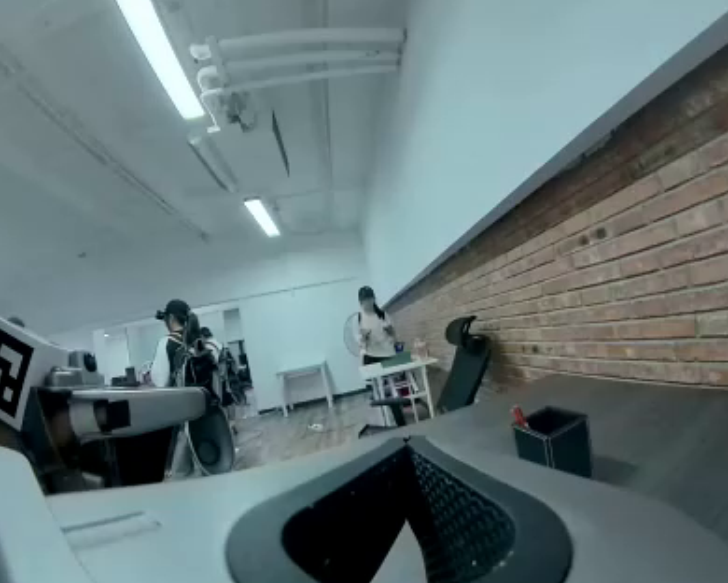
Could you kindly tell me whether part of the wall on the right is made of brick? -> Yes, it is.
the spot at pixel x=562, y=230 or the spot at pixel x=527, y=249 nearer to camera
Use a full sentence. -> Of the spot at pixel x=527, y=249 and the spot at pixel x=562, y=230, the one nearer the lens is the spot at pixel x=562, y=230.
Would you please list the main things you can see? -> People, tables, an office chair, a dark square container, ceiling lights, a wall
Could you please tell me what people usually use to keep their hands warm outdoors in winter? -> Gloves or mittens
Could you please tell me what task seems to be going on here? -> People wearing caps seem to be standing and working at tables in a large room.
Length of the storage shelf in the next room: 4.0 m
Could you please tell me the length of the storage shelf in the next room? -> The storage shelf in the next room is 4.0 m long.
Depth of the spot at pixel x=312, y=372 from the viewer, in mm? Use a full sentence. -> In camera coordinates, the spot at pixel x=312, y=372 has a depth of 4655 mm.
